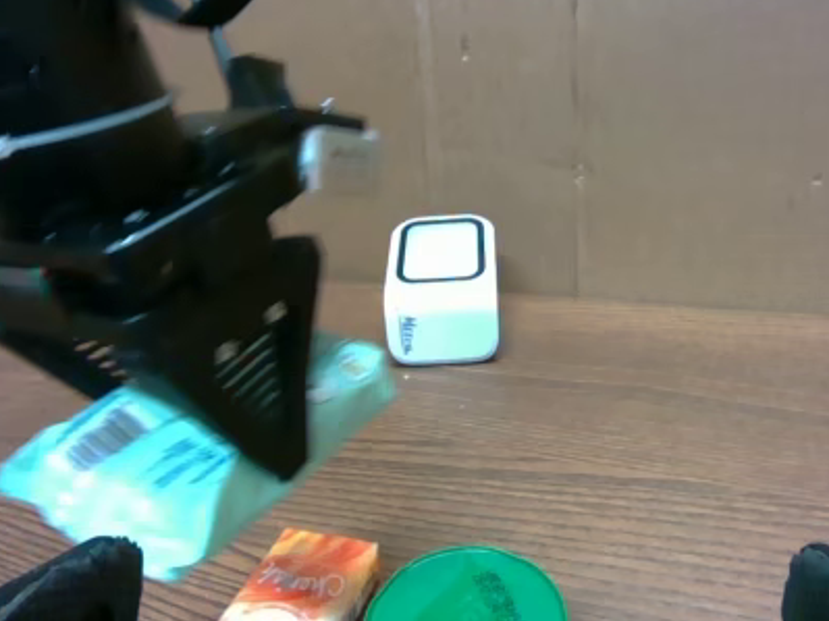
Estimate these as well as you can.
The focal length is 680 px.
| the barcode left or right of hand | Left |
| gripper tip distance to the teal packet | 13.5 cm |
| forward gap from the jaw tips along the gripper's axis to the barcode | 9.3 cm |
